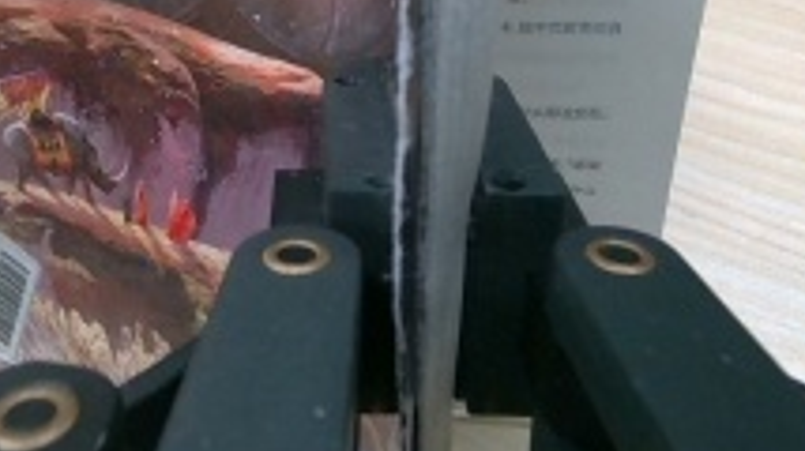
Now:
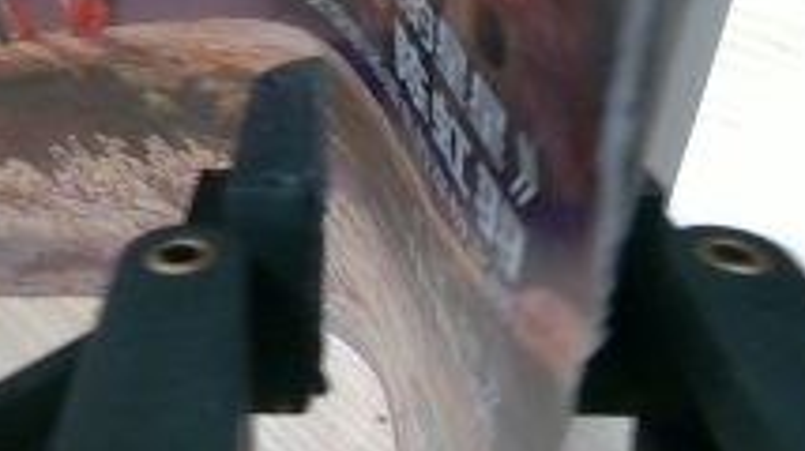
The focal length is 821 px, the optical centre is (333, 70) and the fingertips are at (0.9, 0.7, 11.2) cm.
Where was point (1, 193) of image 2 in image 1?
[79, 348]
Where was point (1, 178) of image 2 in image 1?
[84, 335]
